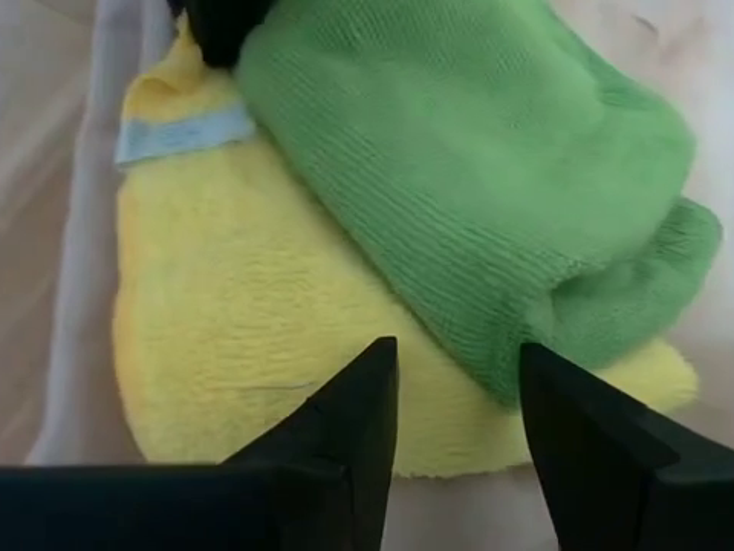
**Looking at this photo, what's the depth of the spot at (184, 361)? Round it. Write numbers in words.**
Five inches

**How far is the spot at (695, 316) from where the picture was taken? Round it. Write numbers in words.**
Eight inches

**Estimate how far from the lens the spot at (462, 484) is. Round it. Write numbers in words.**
Six inches

